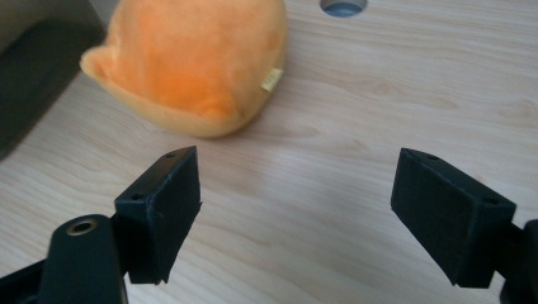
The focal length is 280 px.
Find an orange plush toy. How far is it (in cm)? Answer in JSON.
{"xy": [187, 61], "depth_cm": 17.3}
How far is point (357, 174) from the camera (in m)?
0.202
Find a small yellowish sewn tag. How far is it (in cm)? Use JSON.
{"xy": [275, 74], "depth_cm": 19.7}
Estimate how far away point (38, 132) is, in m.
0.262
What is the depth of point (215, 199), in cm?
20.7
